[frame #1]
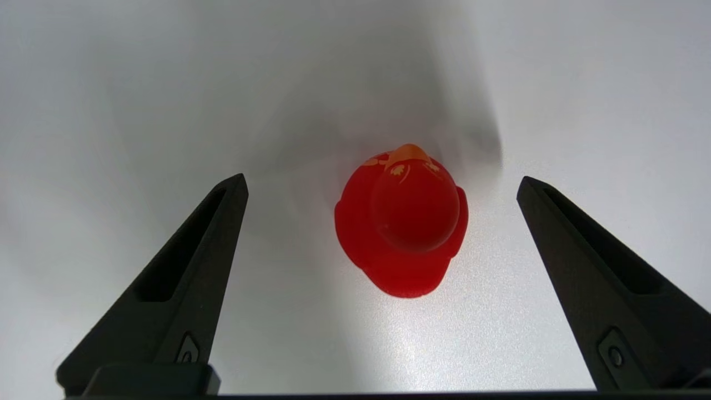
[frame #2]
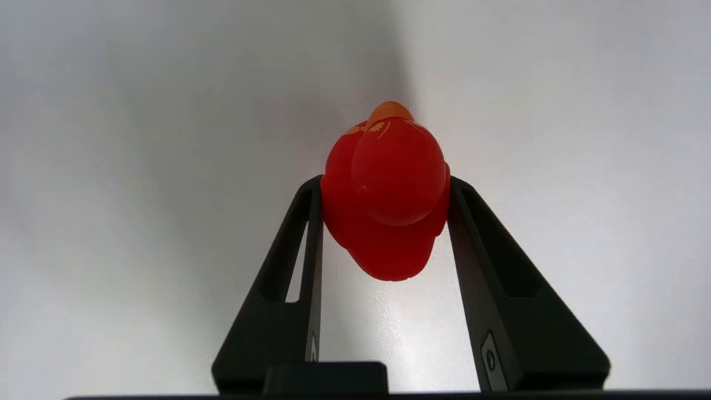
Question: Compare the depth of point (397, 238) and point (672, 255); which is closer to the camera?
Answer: Point (397, 238)

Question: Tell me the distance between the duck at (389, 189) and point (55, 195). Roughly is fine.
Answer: 129 millimetres

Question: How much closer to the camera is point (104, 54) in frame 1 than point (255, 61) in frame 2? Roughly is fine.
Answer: 22 millimetres

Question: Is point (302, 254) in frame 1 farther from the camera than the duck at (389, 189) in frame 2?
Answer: Yes

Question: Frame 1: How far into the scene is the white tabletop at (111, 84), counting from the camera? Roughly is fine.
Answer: 119 millimetres

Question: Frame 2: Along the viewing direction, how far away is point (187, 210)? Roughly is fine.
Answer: 145 millimetres

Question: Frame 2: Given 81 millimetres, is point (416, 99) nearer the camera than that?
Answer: No

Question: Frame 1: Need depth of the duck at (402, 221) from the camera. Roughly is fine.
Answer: 97 millimetres

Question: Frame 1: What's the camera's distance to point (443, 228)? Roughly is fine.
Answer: 99 millimetres

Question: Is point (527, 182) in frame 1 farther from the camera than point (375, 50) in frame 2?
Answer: No

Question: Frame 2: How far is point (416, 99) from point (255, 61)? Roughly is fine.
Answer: 67 millimetres

